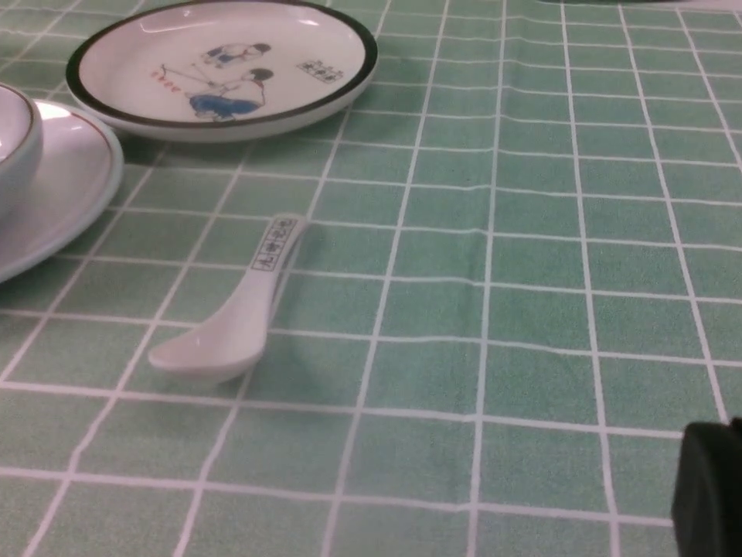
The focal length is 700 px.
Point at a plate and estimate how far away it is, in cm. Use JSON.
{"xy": [211, 70], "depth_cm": 47.1}
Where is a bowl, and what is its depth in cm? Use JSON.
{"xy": [1, 111], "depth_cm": 35.2}
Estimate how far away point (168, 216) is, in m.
0.367
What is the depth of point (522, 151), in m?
0.426
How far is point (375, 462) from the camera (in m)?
0.262
